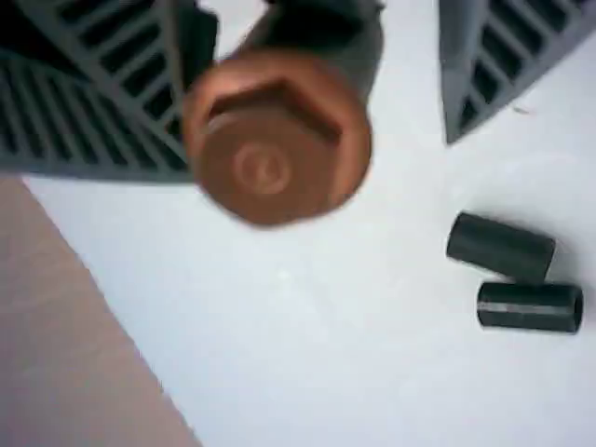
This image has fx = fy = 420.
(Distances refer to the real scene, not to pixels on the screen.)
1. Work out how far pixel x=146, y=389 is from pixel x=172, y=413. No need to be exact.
Approximately 2 cm
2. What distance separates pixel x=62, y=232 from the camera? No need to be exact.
Approximately 25 cm
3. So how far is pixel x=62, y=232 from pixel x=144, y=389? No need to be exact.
Approximately 10 cm
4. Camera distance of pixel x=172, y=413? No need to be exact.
Approximately 24 cm
